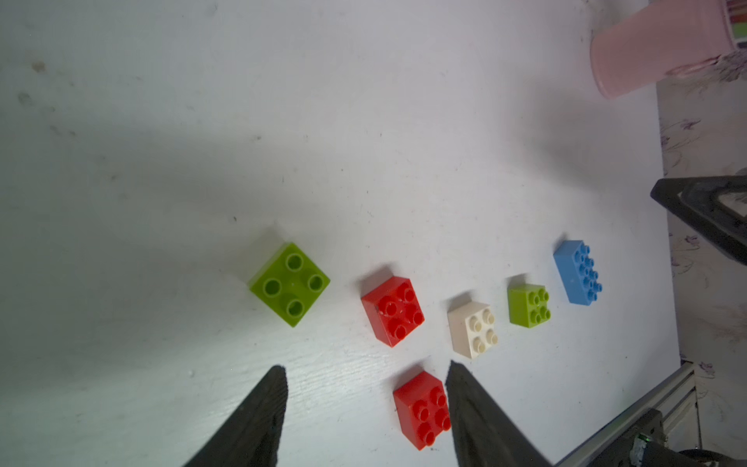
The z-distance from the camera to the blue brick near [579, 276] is 0.279 m.
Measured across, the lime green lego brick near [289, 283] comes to 0.033 m.
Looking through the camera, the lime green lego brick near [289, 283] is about 0.142 m away.
